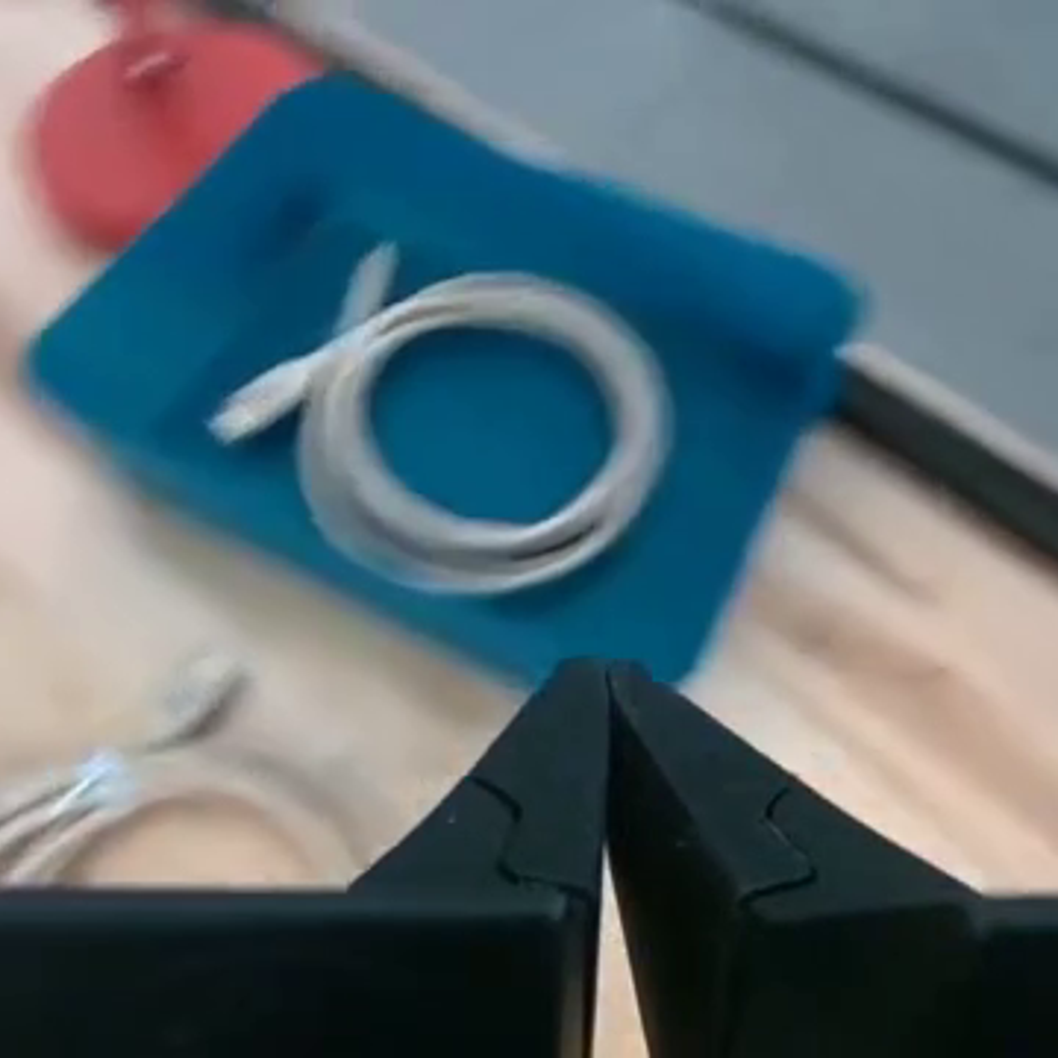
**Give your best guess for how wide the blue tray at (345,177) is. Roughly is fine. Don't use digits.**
twenty-six centimetres

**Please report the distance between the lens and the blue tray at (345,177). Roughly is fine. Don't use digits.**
forty-three centimetres

